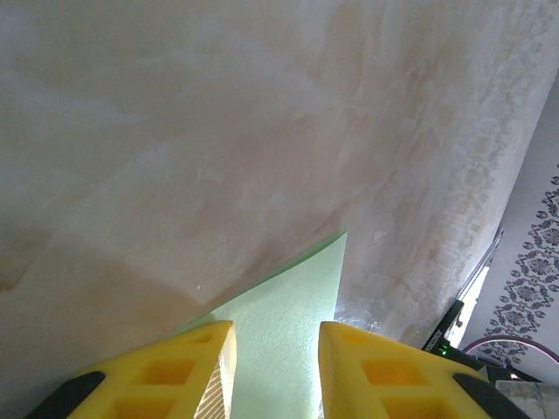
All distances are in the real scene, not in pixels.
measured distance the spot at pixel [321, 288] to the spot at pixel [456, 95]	121 mm.
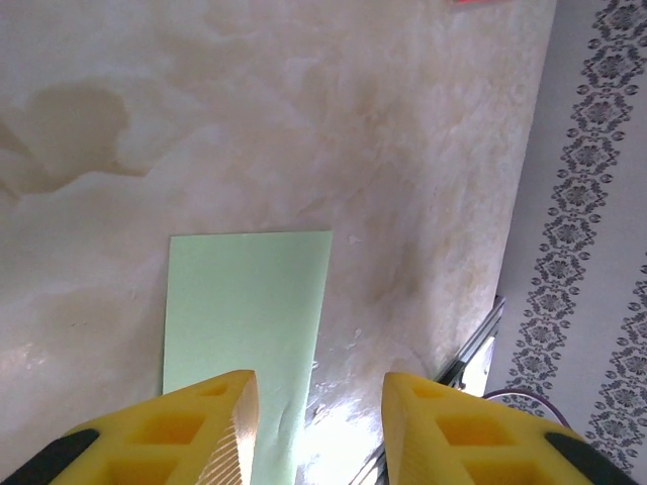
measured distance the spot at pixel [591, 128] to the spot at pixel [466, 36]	386 mm.
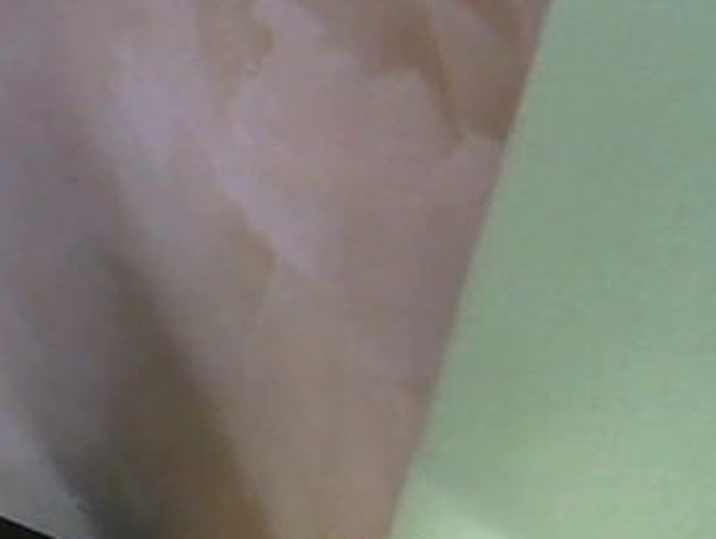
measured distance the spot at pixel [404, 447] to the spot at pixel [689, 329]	40 mm.
